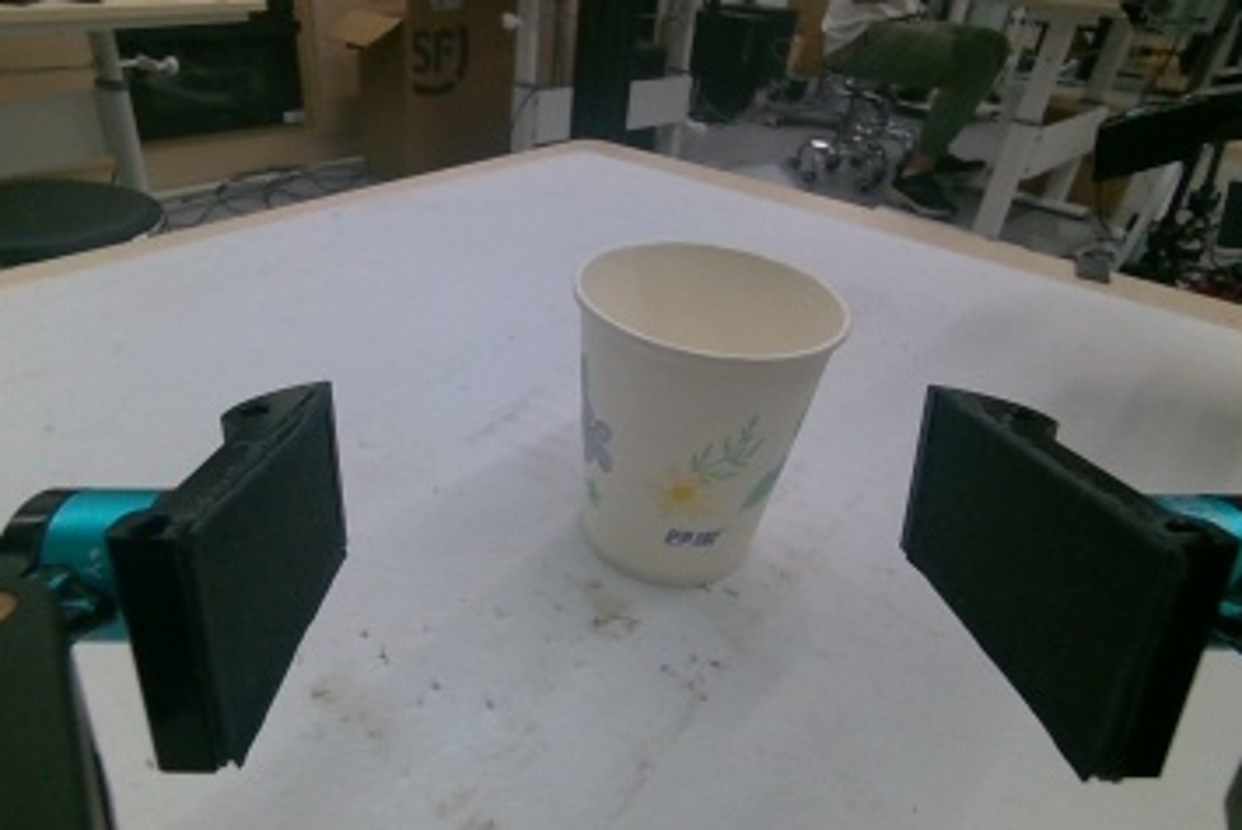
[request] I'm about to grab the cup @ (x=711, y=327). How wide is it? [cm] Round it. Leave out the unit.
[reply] 6
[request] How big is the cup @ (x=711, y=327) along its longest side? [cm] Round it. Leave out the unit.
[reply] 10
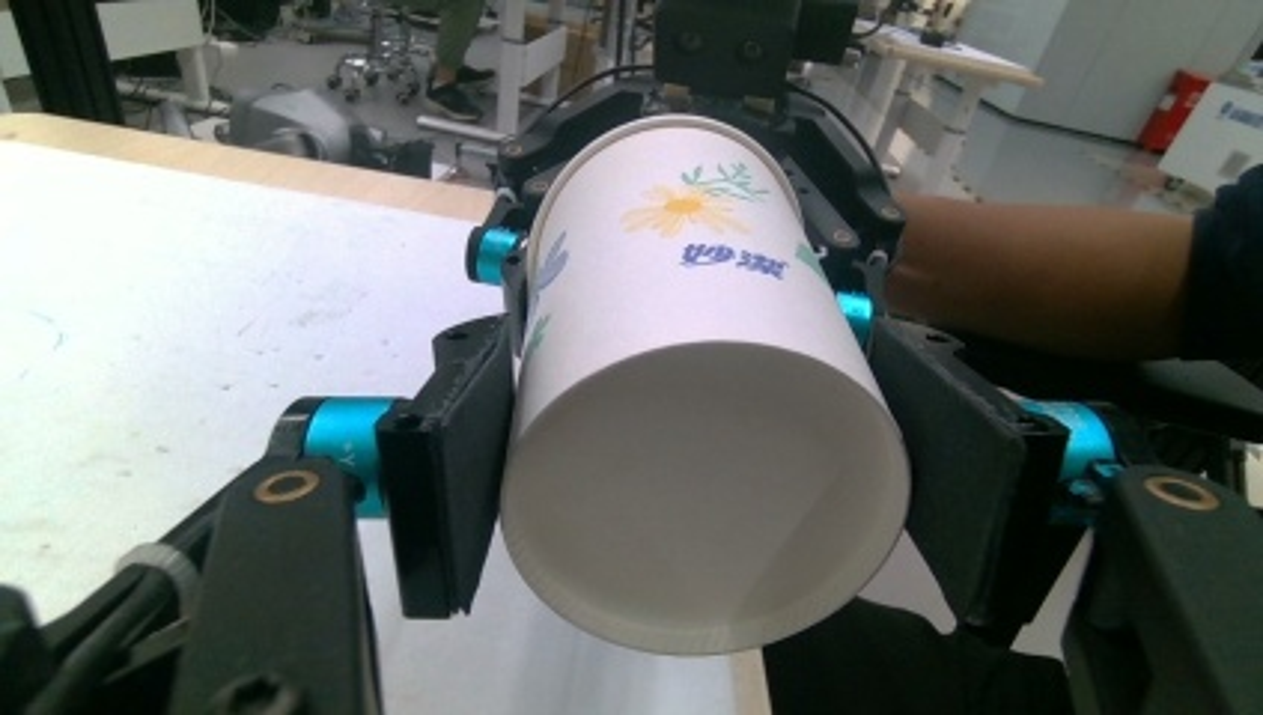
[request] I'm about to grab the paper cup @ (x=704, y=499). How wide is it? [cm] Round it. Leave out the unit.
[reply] 5
